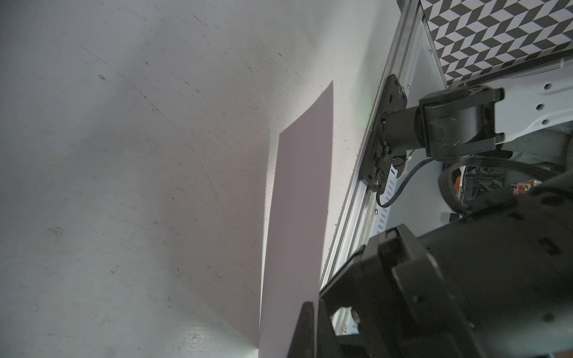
Is the gap between the camera and pixel (335, 41) smaller than 20 cm? Yes or no?

no

How far does pixel (153, 133) lie from the point of view of this shot? [cm] Leave out the unit.

14.5

Please give distance of pixel (104, 316) from pixel (335, 41). [cm] Leave out the unit.

34.4

